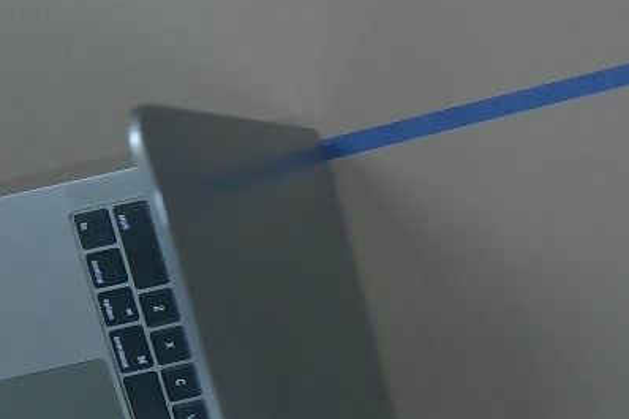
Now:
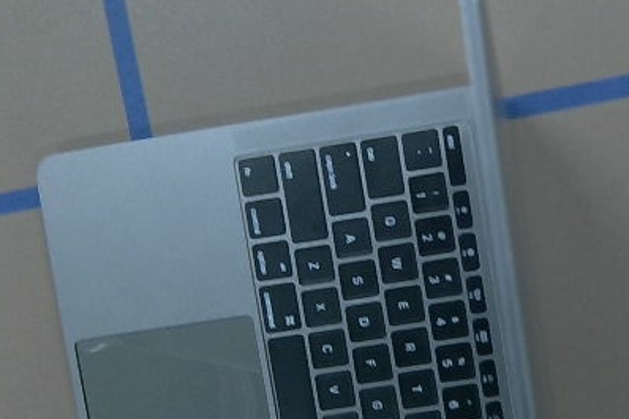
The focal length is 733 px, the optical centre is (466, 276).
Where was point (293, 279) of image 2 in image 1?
[140, 321]
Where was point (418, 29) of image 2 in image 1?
[235, 78]
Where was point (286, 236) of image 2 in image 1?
[129, 283]
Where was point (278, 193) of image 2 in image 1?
[116, 244]
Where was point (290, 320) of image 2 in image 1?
[142, 359]
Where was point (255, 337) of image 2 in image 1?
[111, 378]
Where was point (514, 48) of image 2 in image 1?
[329, 92]
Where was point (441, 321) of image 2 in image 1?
hidden
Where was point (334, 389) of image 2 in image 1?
[191, 418]
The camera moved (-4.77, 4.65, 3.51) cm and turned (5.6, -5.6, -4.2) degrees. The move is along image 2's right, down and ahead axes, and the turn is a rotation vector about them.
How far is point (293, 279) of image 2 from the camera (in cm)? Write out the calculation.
In image 1: (140, 321)
Lens distortion: small
With the camera's turn undone = (140, 321) rotated by (-5.6, 5.6, 4.2) degrees = (215, 370)
Shift in y = 370 - 279 = 91 px
Pixels from centre = 370 - 276 = 94 px
Depth = (focal length × move down - pixels from centre × move ahead) / shift = (733 × 4.65 - 94 × 3.51) / 91 = (3408.45 - 329.94) / 91 = 3078.51 / 91 = 33.8 cm
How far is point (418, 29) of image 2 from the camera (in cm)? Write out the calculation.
In image 1: (235, 78)
Lens distortion: small
With the camera's turn undone = (235, 78) rotated by (-5.6, 5.6, 4.2) degrees = (327, 144)
Shift in y = 144 - 29 = 115 px
Pixels from centre = 144 - 276 = -132 px
Depth = (focal length × move down - pixels from centre × move ahead) / shift = (733 × 4.65 - (-132) × 3.51) / 115 = (3408.45 - (-463.32)) / 115 = 3871.77 / 115 = 33.7 cm
